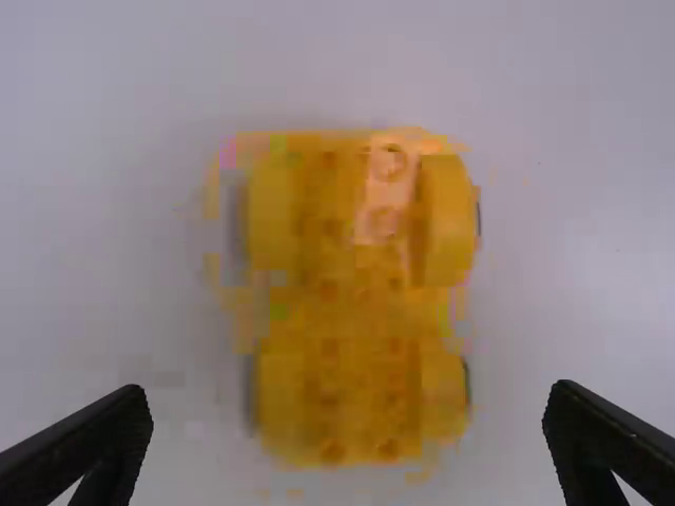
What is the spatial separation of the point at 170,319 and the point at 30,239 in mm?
45

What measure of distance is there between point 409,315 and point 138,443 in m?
0.070

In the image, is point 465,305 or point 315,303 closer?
point 315,303

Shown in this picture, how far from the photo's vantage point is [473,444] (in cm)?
14.5

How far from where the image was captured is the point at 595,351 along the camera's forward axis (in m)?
0.142

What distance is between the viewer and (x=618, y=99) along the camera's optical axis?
12.5cm

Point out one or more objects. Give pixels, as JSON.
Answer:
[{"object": "paler strip", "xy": [382, 190]}]

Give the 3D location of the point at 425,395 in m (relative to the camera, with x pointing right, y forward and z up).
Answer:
(0.021, 0.107, -0.036)

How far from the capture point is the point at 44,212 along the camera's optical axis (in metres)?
0.116

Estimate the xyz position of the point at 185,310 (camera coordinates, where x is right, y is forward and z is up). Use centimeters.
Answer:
(-4.9, 12.5, -1.6)

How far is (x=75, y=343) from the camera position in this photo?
0.124 meters

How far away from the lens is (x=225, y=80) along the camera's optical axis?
0.113 metres

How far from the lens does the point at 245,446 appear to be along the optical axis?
0.136 m

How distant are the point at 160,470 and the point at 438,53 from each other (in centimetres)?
15.7

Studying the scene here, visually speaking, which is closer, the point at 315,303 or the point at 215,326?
the point at 315,303

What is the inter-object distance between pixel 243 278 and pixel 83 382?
0.060 meters

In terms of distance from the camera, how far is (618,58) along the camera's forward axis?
12.2cm
